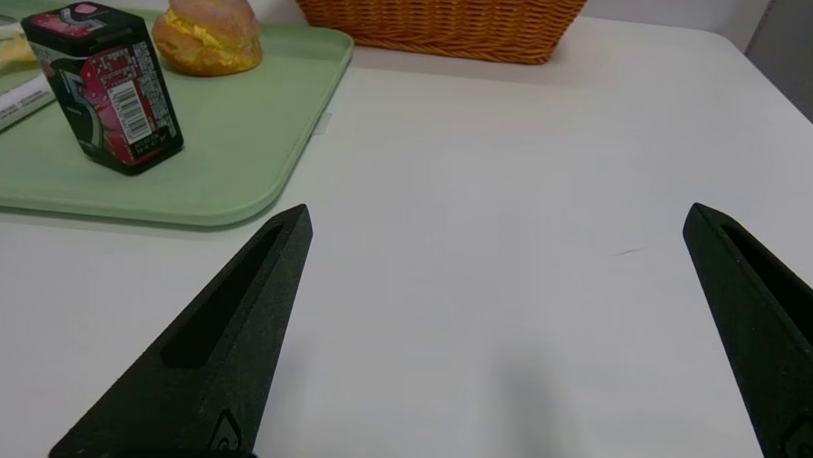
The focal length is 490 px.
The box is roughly six centimetres across.
